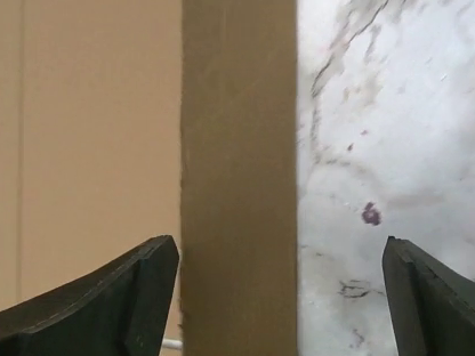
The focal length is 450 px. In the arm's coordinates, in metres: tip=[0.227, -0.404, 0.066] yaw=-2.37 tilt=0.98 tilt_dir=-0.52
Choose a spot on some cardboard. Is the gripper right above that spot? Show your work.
Cardboard: at (239, 27)
Going straight down, the gripper lands at: (330, 240)
Offset right in the picture: about -0.044 m
Offset up in the picture: about 0.101 m
Picture right, in the arm's axes = (cos(yaw), sin(yaw)) = (cos(-2.37), sin(-2.37)) = (-0.717, -0.697)
Picture up, in the arm's axes = (-sin(yaw), cos(yaw)) = (0.697, -0.717)
Move = offset right * picture right + offset up * picture up = -0.044 * (-0.717, -0.697) + 0.101 * (0.697, -0.717) = (0.102, -0.042) m
Target = tip + move = (0.227, -0.404) + (0.102, -0.042) = (0.329, -0.446) m
Length of the move = sqrt(0.102^2 + (-0.042)^2) = 0.110 m
Lined up (within 0.02 m)? 0.110 >= 0.02, so no
